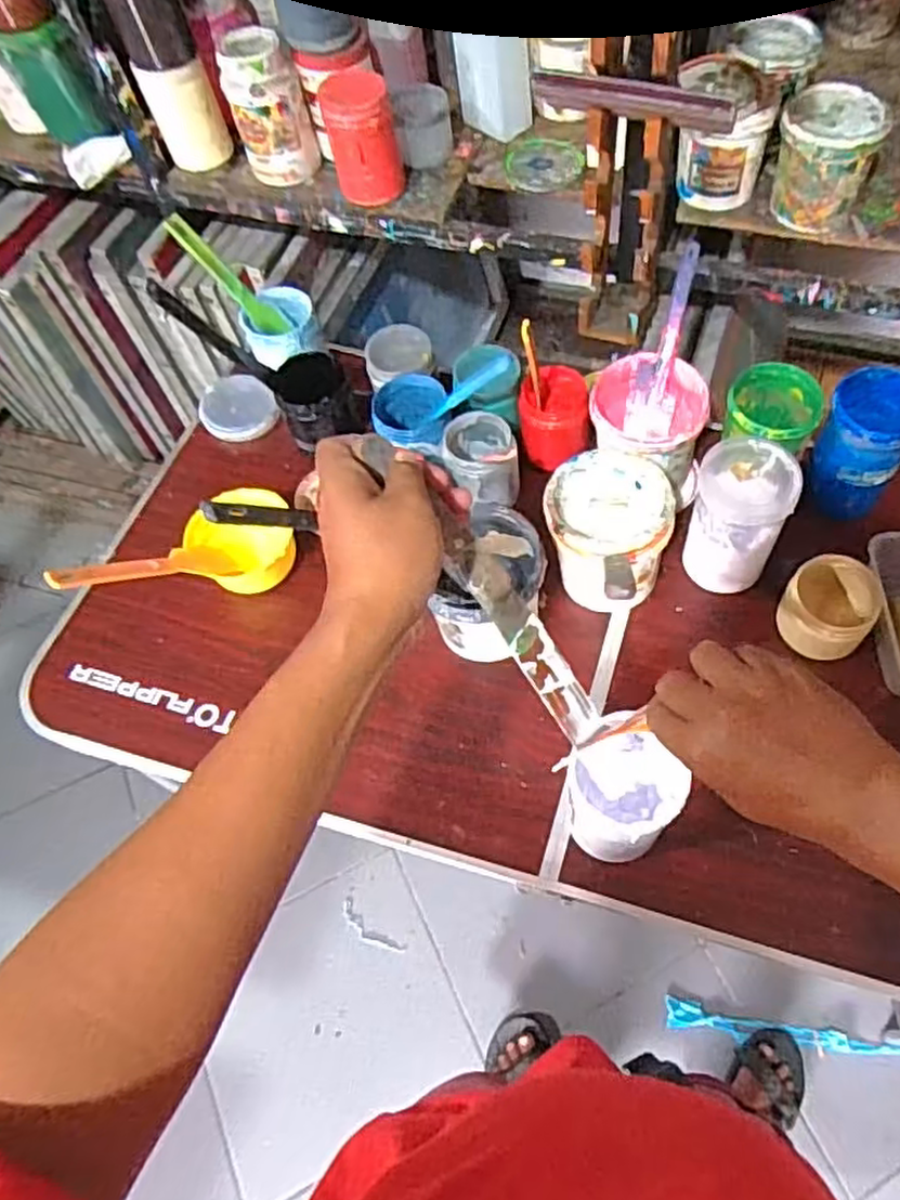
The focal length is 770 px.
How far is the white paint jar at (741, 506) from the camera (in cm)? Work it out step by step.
Opposite edges: (757, 438), (728, 595)
Physical span ≈ 16.9 cm
Apparent span = √((757 − 728)² + (595 − 438)²) = 160 px
Distance = focal length × physical span ÷ apparent span = 770 × 16.9 ÷ 160 = 81.3 cm
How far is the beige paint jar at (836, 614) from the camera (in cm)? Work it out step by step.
Opposite edges: (776, 607), (884, 606)
Physical span ≈ 11.5 cm
Apparent span = √((884 − 776)² + (607 − 606)²) = 108 px
Distance = focal length × physical span ÷ apparent span = 770 × 11.5 ÷ 108 = 82.0 cm
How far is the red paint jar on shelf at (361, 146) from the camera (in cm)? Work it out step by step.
Opposite edges: (346, 69), (380, 207)
Physical span ≈ 18.8 cm
Apparent span = √((380 − 346)² + (207 − 69)²) = 142 px
Distance = focal length × physical span ÷ apparent span = 770 × 18.8 ÷ 142 = 101.9 cm
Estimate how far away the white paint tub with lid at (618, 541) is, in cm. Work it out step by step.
Opposite edges: (610, 450), (610, 613)
Physical span ≈ 17.4 cm
Apparent span = 613 − 450 = 163 px
Distance = focal length × physical span ÷ apparent span = 770 × 17.4 ÷ 163 = 82.2 cm
